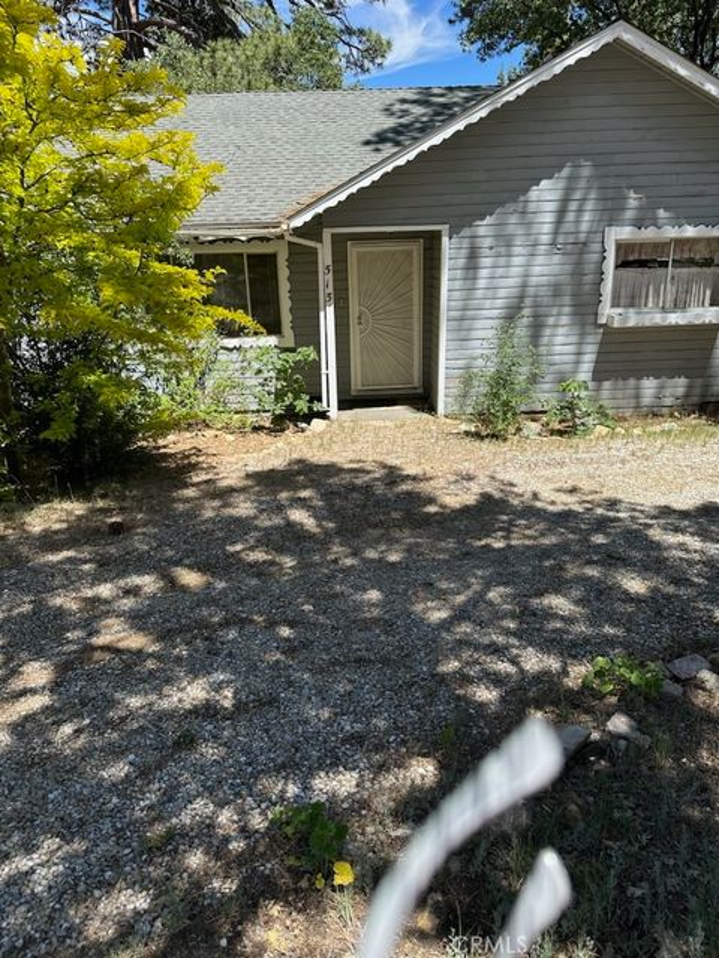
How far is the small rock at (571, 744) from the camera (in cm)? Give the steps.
Opposite edges: (565, 724), (565, 760)
True size ≈ 15.2 cm
Size in the image = 760 − 724 = 36 px
Focal length ≈ 650 px
Depth = focal length × true size ÷ size in the image = 650 × 15.2 ÷ 36 = 274.4 cm
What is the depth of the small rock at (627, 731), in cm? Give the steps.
Opposite edges: (606, 722), (650, 743)
True size ≈ 21.1 cm
Size in the image = √((650 − 606)² + (743 − 722)²) = 49 px
Depth = focal length × true size ÷ size in the image = 650 × 21.1 ÷ 49 = 279.9 cm
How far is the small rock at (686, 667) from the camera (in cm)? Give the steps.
Opposite edges: (672, 676), (704, 658)
True size ≈ 18.3 cm
Size in the image = √((704 − 672)² + (676 − 658)²) = 37 px
Depth = focal length × true size ÷ size in the image = 650 × 18.3 ÷ 37 = 321.5 cm
